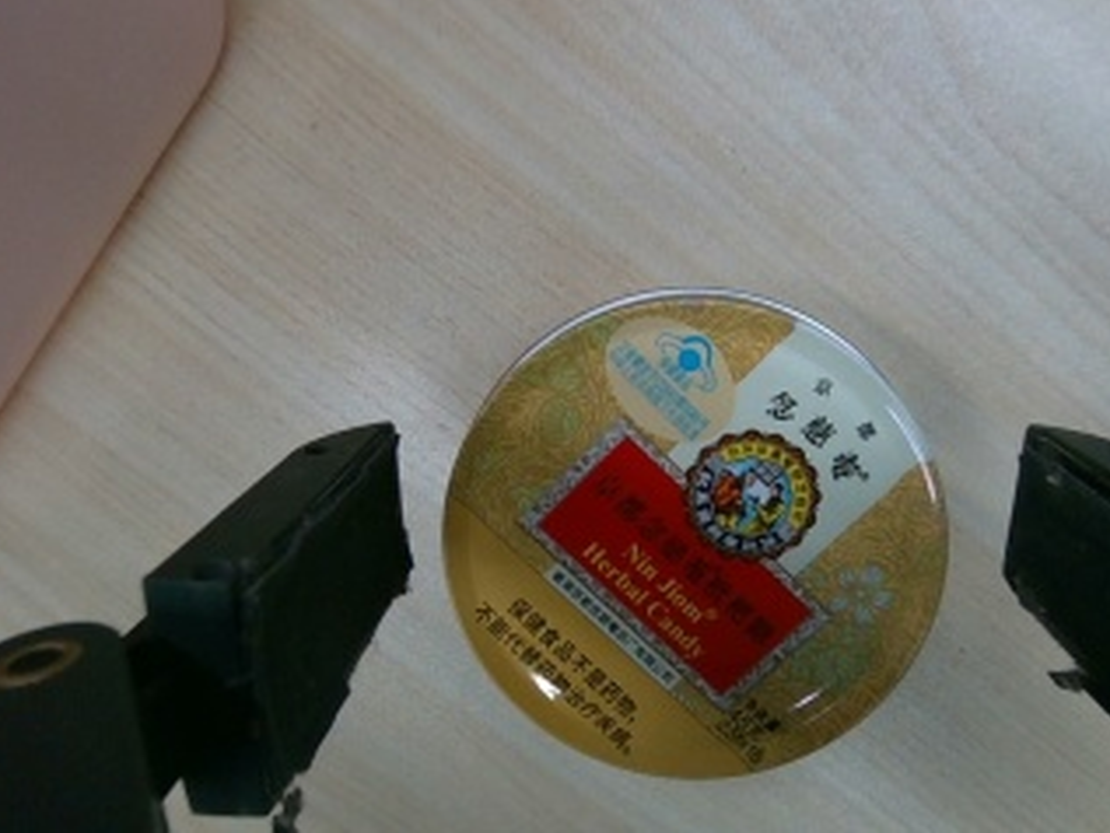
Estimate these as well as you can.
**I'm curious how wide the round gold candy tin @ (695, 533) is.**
Somewhere near 6.9 centimeters.

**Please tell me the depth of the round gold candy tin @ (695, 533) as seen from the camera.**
10.4 centimeters.

